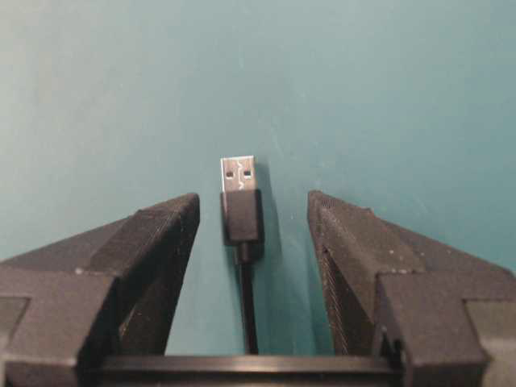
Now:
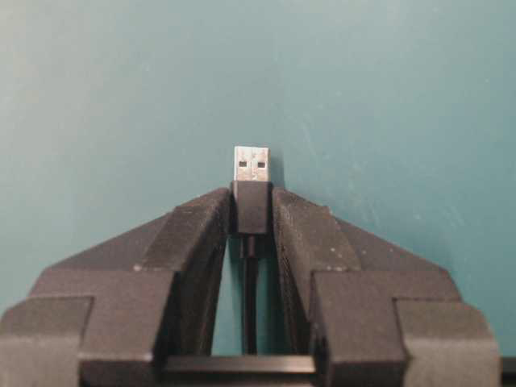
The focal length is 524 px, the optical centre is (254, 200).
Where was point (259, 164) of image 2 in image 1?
[245, 173]
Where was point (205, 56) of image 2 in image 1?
[188, 82]
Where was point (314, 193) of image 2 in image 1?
[295, 192]
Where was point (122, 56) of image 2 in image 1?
[114, 90]
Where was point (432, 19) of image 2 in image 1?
[387, 30]
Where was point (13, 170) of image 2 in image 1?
[23, 200]
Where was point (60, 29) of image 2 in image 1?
[58, 72]
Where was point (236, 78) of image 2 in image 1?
[218, 99]
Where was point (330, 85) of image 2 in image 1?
[302, 96]
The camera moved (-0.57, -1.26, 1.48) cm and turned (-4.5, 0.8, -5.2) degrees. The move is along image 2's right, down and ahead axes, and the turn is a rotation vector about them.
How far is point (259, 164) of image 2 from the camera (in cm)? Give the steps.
Same point in image 1: (245, 173)
Lens distortion: small
Without the rotation = (245, 173) rotated by (4.5, -0.8, 5.2) degrees = (242, 130)
Disparity in y = 130 − 164 = -34 px
Pixels from centre = 130 − 200 = -70 px
Depth = (focal length × move down − pixels from centre × move ahead) / disparity = (524 × (-1.26) − (-70) × 1.48) / (-34) = (-660.24 − (-103.6)) / (-34) = -556.64 / (-34) = 16.4 cm
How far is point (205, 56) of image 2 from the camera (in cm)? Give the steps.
Same point in image 1: (188, 82)
Lens distortion: small
Without the rotation = (188, 82) rotated by (4.5, -0.8, 5.2) degrees = (192, 32)
Disparity in y = 32 − 56 = -24 px
Pixels from centre = 32 − 200 = -168 px
Depth = (focal length × move down − pixels from centre × move ahead) / disparity = (524 × (-1.26) − (-168) × 1.48) / (-24) = (-660.24 − (-248.64)) / (-24) = -411.6 / (-24) = 17.2 cm
